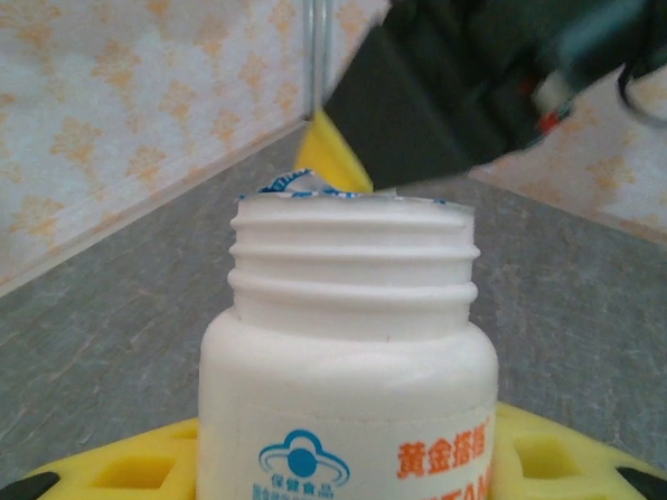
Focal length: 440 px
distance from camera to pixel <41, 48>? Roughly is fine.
42 cm
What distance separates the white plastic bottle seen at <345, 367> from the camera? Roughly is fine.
5 cm
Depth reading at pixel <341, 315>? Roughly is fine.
5 cm
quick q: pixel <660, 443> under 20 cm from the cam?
no
